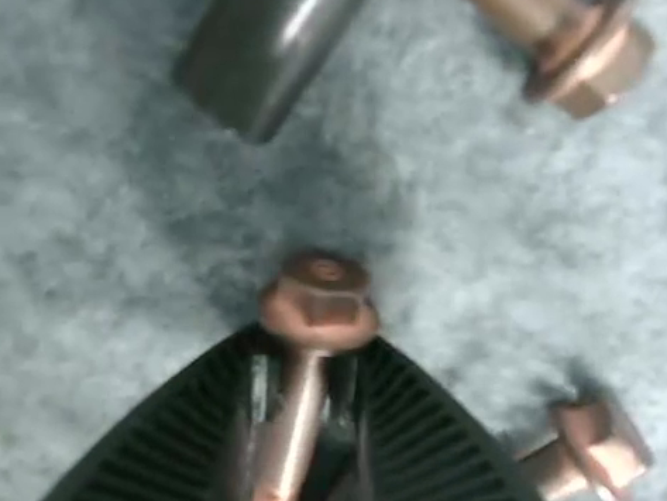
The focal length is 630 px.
### Distance of the spot at pixel (185,449) from the lens, in mm?
I'd say 93 mm.

### Distance of the spot at pixel (467,404) from the lens, in mm?
I'd say 112 mm.

### Distance of the spot at pixel (68,357) from the lens, in mm?
I'd say 111 mm.

### Distance of the spot at pixel (639,174) from the lens, in mm?
I'd say 93 mm.

### Distance of the spot at pixel (574,400) from the lens, in mm?
I'd say 110 mm.

### Distance of the spot at pixel (140,165) from the lens, in mm?
I'd say 96 mm.

### Give me the direct distance from the spot at pixel (639,174) to the spot at pixel (467,404). (in mm)
Somewhere around 48 mm.

### What distance is the spot at pixel (86,390) from the camera at, in mm?
114 mm or so.

